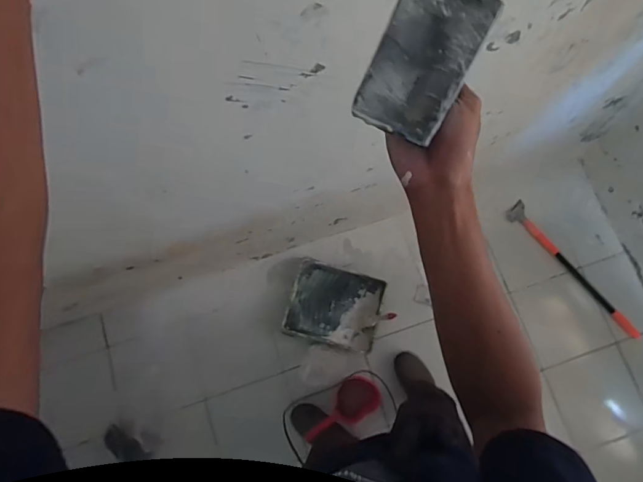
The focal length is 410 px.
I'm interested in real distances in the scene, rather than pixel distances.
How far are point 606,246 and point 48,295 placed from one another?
190.7 centimetres

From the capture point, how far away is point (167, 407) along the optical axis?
1554 millimetres

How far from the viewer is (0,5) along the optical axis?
0.28 metres

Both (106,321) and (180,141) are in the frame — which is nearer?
(180,141)

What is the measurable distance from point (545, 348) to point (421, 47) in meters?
1.52

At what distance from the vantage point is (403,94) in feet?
1.06

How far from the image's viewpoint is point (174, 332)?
1614 millimetres

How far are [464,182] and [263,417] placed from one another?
53.31 inches

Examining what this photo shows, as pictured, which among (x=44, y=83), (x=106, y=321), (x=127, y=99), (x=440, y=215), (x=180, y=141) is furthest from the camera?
(x=106, y=321)

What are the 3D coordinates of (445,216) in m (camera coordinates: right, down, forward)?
(0.109, -0.021, 0.355)

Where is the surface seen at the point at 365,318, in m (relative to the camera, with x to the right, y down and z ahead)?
(0.165, 0.287, 1.531)

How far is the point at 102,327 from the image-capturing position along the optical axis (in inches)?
62.17

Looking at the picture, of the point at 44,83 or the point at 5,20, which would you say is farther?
the point at 44,83

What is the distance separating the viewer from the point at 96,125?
0.72 m

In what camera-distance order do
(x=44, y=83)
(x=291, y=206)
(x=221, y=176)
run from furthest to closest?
1. (x=291, y=206)
2. (x=221, y=176)
3. (x=44, y=83)

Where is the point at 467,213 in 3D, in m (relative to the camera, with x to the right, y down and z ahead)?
(0.129, -0.025, 0.354)

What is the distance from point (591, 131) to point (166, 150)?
1387 mm

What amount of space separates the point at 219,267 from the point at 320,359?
0.53m

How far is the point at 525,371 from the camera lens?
1.286ft

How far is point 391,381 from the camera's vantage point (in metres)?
1.46

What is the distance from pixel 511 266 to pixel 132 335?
1471 mm

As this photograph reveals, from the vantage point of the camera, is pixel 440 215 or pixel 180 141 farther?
pixel 180 141

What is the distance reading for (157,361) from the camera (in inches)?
62.67
